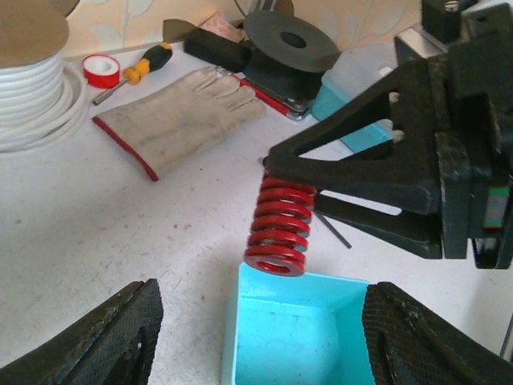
How far apart sideways are the gripper tips and the teal bin at [295, 331], and in what direction? Reply in plain English.

Close to 1.2 inches to the right.

In a straight line, how far is the red spring from the fingertips? Reply in plain English.

About 2.3 inches.

The gripper tips — how far from the glove? Reply in plain English.

16.7 inches.

How far must I push the gripper forward so the fingertips line up with the teal bin at [295, 331]? Reply in plain English.

7.2 inches forward.

